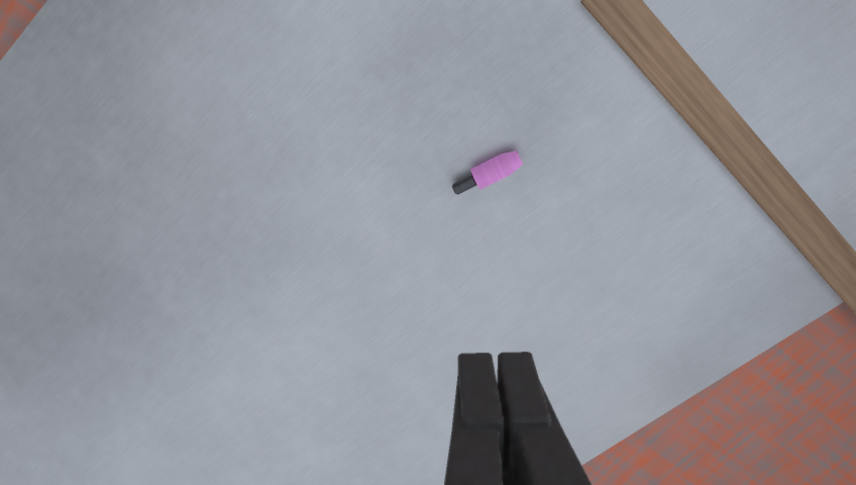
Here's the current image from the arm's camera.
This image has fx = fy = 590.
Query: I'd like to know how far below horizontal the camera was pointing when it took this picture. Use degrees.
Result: 69°
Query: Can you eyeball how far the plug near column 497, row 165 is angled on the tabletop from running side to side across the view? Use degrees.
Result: 28°
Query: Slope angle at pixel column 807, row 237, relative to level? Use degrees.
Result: 0°
